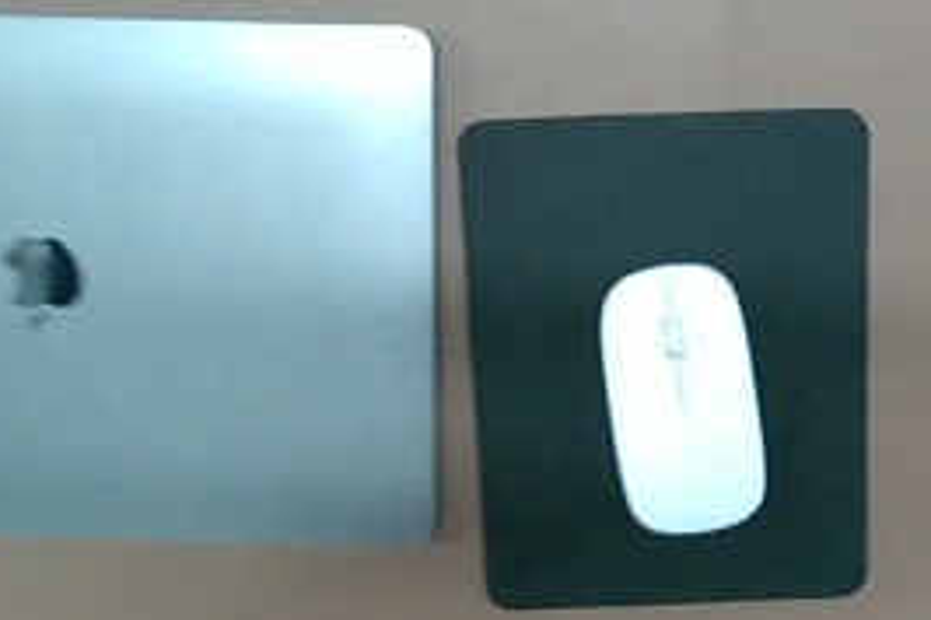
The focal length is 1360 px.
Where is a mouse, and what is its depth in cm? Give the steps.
Location: (677, 341)
Opposite edges: (660, 268), (704, 531)
Apparent size = √((704 - 660)² + (531 - 268)²) = 267 px
Actual size ≈ 10.7 cm
Distance = focal length × actual size / apparent size = 1360 × 10.7 / 267 = 54.5 cm
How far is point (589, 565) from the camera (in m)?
0.58
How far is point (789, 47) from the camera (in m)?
0.53
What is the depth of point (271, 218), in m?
0.53
